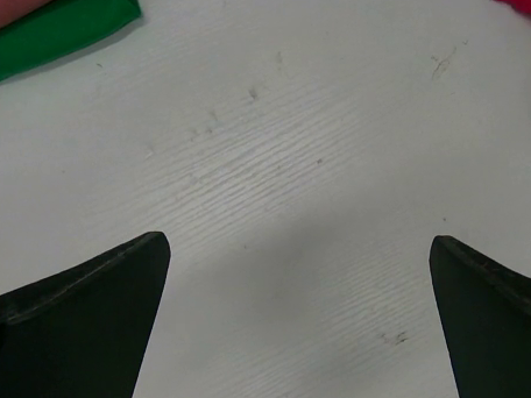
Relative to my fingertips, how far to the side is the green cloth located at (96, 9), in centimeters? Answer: Left 13.0 centimeters.
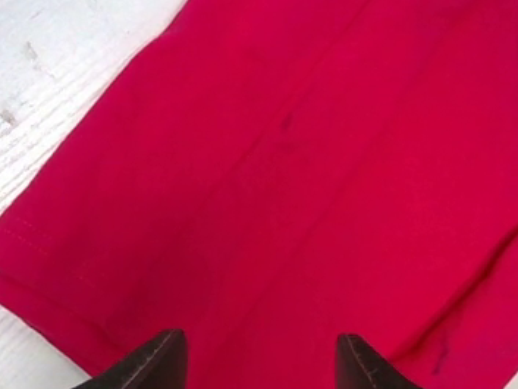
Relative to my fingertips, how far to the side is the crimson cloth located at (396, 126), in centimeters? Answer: Right 6.3 centimeters.
